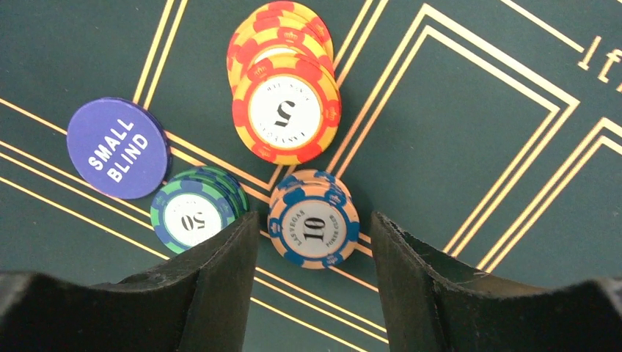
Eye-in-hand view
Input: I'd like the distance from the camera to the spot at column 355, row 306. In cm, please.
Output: It's roughly 17.2 cm from the lens.
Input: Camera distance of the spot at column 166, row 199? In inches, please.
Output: I'd say 5.6 in.
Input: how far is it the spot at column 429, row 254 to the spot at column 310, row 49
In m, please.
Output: roughly 0.081 m
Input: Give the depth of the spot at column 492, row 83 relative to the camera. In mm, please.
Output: About 133 mm.
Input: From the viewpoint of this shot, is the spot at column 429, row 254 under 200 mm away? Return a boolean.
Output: True
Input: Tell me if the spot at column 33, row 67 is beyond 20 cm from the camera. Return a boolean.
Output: False
